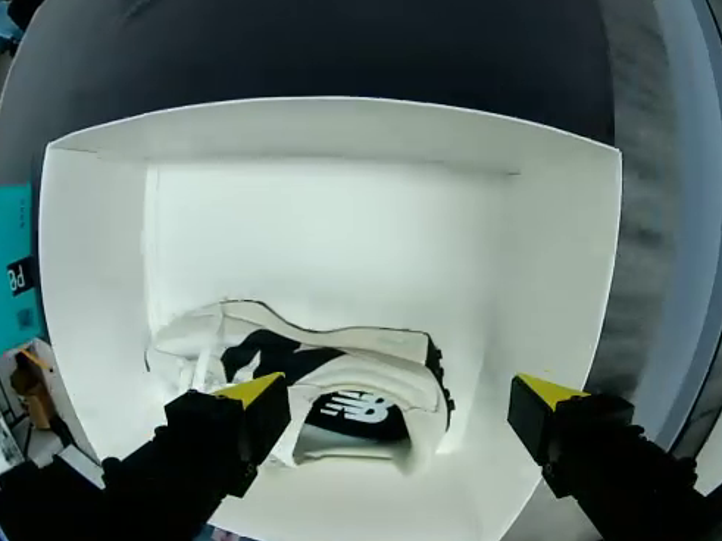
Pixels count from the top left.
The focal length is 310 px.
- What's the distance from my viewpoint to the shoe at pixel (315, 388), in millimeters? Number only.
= 193
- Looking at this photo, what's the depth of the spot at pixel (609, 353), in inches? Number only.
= 10.2
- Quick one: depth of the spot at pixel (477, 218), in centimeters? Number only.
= 24.5
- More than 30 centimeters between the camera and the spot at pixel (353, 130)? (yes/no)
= no
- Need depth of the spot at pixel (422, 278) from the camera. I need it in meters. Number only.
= 0.259
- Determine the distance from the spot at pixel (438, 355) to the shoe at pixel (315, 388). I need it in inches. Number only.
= 5.0
